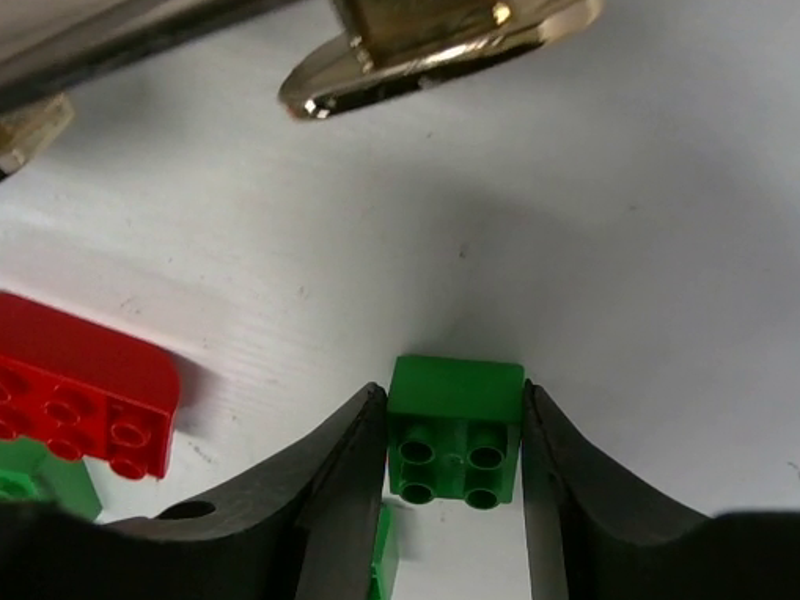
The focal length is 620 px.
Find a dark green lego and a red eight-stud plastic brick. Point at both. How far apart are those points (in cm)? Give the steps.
Dark green lego: at (455, 412), depth ≈ 13.7 cm
Red eight-stud plastic brick: at (66, 382), depth ≈ 14.6 cm
Gap across the image ≈ 9.4 cm
Depth gap = 14.6 − 13.7 = 0.9 cm
Distance = √(gap across the image² + depth gap²) = √(9.4² + 0.9²) = 9.4 cm
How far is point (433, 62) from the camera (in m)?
0.062
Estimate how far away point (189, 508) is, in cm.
7.5
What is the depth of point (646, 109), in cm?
10.9
